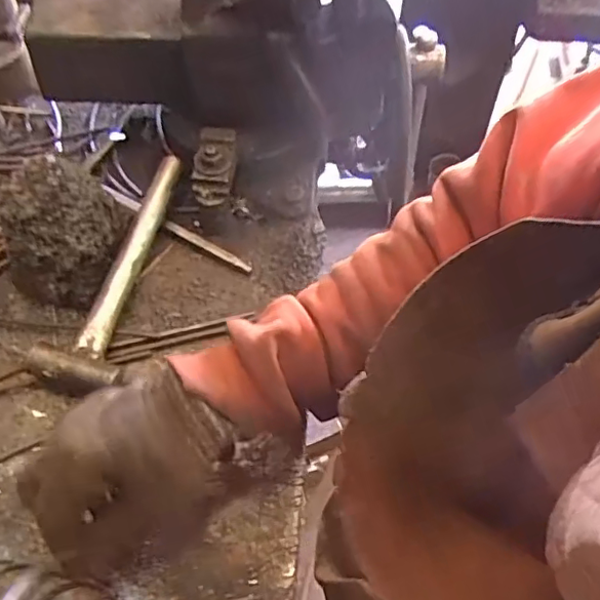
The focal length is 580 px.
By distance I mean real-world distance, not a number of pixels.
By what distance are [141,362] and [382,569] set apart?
1.214 feet

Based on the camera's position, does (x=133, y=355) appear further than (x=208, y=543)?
Yes

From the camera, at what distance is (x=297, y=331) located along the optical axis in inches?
14.32

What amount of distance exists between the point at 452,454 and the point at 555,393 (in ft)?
0.212

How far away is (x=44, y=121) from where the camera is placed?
0.683m

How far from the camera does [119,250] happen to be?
0.534 metres

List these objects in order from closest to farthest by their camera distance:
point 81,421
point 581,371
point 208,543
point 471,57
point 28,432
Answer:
point 581,371 < point 81,421 < point 208,543 < point 28,432 < point 471,57

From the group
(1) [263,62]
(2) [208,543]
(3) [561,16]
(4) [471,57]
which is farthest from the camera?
(4) [471,57]

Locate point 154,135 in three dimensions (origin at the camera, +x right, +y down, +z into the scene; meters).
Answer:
(-0.153, -0.168, 0.665)

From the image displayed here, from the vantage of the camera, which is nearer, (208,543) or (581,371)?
(581,371)

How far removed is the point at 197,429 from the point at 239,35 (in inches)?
13.81

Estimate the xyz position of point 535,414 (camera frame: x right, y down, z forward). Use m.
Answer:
(0.094, 0.046, 0.220)

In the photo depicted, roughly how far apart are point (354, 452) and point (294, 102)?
0.443m

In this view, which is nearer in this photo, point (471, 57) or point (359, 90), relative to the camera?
point (359, 90)

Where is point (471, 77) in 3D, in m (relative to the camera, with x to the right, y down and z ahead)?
(0.374, -0.467, 1.320)

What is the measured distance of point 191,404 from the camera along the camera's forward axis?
35.7 cm

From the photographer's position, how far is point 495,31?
1254 millimetres

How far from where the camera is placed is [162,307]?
0.557 m

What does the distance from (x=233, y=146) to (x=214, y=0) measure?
0.113 m

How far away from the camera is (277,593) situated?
1.315ft

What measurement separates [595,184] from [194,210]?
1.362 ft

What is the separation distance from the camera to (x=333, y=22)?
0.531 metres

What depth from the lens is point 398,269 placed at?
36.9 cm
